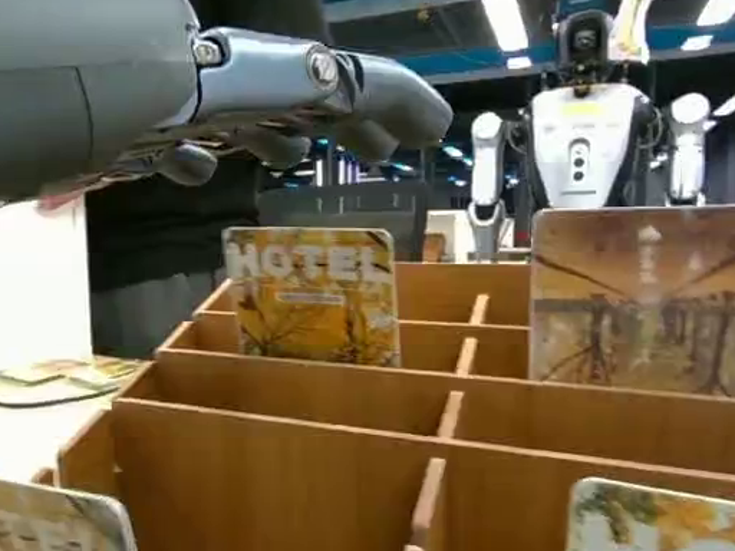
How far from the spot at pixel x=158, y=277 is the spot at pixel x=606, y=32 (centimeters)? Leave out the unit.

170.0

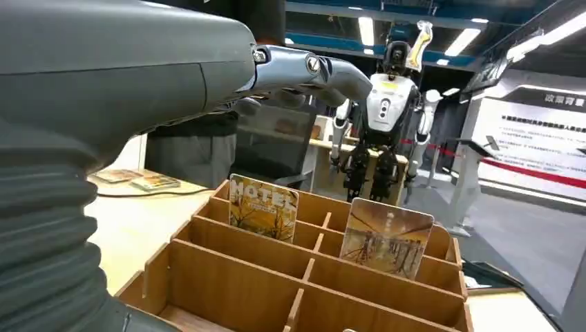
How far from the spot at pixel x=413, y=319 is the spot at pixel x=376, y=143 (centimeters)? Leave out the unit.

205.4

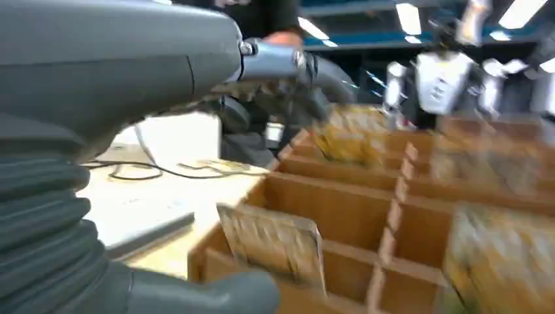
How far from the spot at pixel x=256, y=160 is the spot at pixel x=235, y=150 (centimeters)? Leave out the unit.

6.9

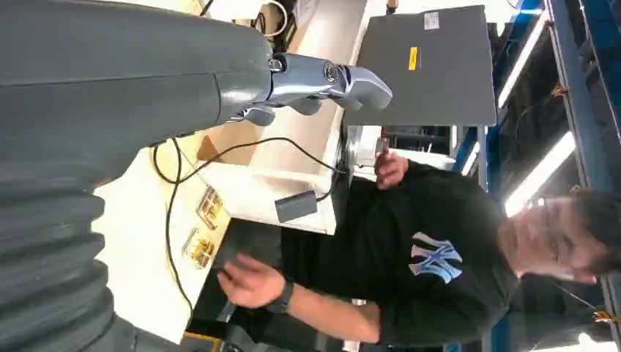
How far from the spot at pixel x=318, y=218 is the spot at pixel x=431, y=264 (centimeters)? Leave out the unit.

27.4

